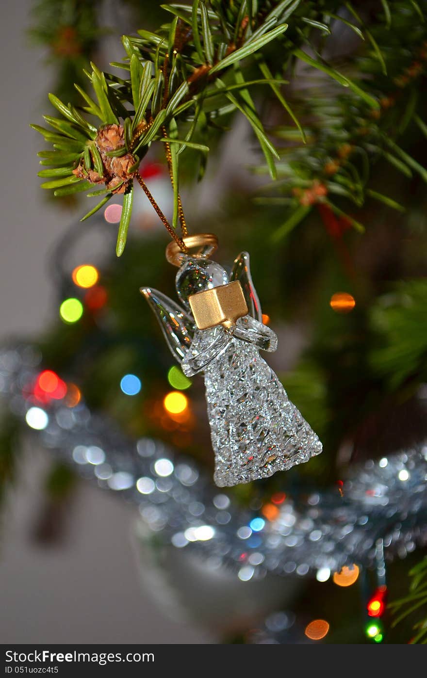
[INFO] gripper opening for the angel's glass head (inches): 0.5
[INFO] the angel's glass wing at pixel (171,322) physical width (inches): 0.3
[INFO] the glass angel ornament longest dimension (inches): 2.6
